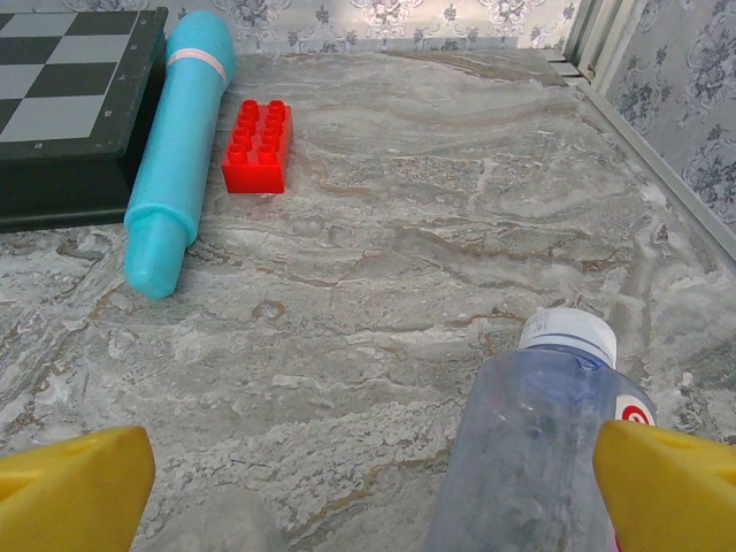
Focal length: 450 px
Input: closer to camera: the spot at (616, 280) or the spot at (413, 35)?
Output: The spot at (616, 280)
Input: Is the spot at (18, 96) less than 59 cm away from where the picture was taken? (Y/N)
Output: Y
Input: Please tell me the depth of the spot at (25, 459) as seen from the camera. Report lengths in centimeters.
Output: About 7.6 cm
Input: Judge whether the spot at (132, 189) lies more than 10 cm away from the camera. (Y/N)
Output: Y
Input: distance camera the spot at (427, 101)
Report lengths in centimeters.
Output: About 32.7 cm
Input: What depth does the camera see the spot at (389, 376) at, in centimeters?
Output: About 18.1 cm
